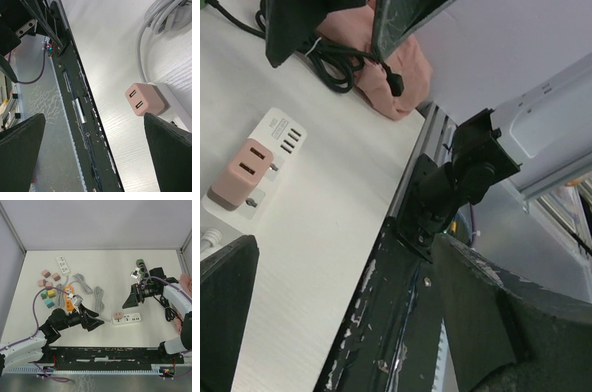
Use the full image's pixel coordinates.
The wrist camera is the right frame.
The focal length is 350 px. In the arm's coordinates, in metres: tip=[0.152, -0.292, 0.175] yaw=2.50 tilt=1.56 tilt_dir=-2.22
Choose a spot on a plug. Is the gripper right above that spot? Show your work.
Plug: at (243, 170)
Going straight down, the gripper lands at: (217, 341)
Error right in the picture ≈ -0.028 m (as if seen from straight overhead; perspective puts the point's pixel right of the landing spot)
Error up in the picture ≈ 0.094 m
Picture right, in the arm's axes = (cos(yaw), sin(yaw)) = (cos(2.50), sin(2.50)) = (-0.801, 0.598)
Picture up, in the arm's axes = (-sin(yaw), cos(yaw)) = (-0.598, -0.801)
Move = error right × picture right + error up × picture up = -0.028 × (-0.801, 0.598) + 0.094 × (-0.598, -0.801) = (-0.034, -0.092) m
Target = tip + move = (0.152, -0.292) + (-0.034, -0.092) = (0.118, -0.384) m
Distance to move = √((-0.034)² + (-0.092)²) = 0.098 m
Lined up (within 0.02 m)? 0.098 ≥ 0.02, so no
